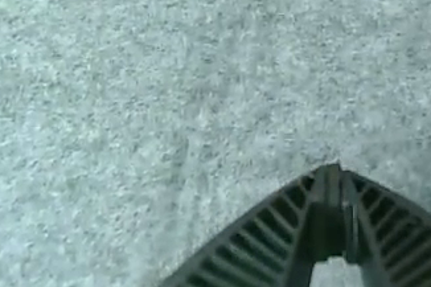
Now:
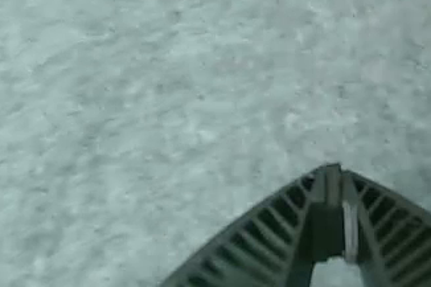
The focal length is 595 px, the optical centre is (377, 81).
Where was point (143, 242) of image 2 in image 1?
[312, 113]
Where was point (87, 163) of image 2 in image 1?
[259, 18]
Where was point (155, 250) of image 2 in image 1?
[325, 124]
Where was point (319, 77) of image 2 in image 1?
out of view
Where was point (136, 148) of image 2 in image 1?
[312, 11]
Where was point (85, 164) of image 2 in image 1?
[257, 19]
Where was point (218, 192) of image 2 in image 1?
[398, 72]
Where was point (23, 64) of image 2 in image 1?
out of view
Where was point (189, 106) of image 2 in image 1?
out of view
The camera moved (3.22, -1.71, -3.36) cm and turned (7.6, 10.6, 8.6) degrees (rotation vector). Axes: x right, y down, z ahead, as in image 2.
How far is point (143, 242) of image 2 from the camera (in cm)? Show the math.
In image 1: (312, 113)
Lens distortion: small
With the camera's turn undone = (312, 113) rotated by (-7.6, -10.6, -8.6) degrees = (207, 214)
Parallax in x = 207 - 143 = 64 px
Pixels from centre = 207 - 377 = -170 px
Depth = (focal length * move right - pixels from centre * move ahead) / parallax = (595 * 3.22 - (-170) * (-3.36)) / 64 = (1915.9 - 571.2) / 64 = 1344.7 / 64 = 21.0 cm
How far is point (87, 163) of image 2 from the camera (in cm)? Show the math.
In image 1: (259, 18)
Lens distortion: small
With the camera's turn undone = (259, 18) rotated by (-7.6, -10.6, -8.6) degrees = (137, 124)
Parallax in x = 137 - 87 = 50 px
Pixels from centre = 137 - 377 = -240 px
Depth = (focal length * move right - pixels from centre * move ahead) / parallax = (595 * 3.22 - (-240) * (-3.36)) / 50 = (1915.9 - 806.4) / 50 = 1109.5 / 50 = 22.2 cm
